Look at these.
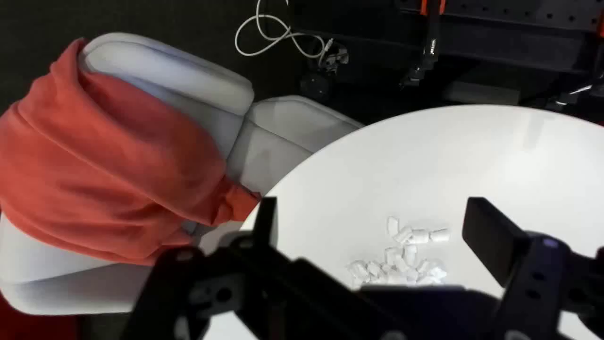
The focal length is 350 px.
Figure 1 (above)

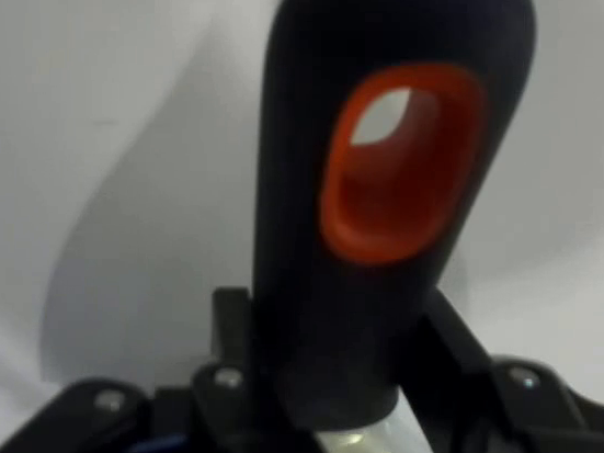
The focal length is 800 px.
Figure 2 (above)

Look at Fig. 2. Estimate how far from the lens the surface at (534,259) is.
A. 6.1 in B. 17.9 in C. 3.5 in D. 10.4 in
D.
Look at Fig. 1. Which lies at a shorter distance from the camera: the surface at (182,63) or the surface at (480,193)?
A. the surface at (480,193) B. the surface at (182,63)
A.
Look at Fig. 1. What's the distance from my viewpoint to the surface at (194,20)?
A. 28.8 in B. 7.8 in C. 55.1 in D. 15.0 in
C.
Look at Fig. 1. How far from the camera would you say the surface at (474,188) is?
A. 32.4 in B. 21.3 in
B.
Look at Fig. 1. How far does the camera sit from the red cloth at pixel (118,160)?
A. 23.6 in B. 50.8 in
A.
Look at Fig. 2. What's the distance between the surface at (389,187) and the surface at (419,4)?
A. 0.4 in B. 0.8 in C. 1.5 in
C.
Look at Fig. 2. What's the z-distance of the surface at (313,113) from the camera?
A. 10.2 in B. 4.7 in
B.
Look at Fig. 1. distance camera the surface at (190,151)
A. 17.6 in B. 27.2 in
B.
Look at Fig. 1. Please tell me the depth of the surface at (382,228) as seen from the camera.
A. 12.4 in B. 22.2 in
B.
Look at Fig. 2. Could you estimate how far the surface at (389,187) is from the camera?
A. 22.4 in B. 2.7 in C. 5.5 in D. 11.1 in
C.
